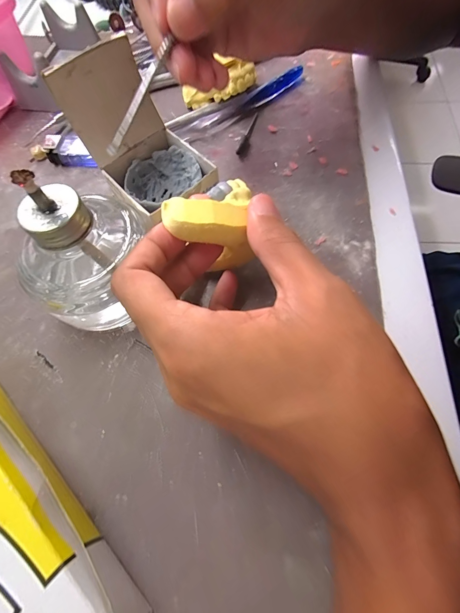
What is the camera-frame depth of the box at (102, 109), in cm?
18.5
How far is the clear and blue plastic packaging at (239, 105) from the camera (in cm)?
25.4
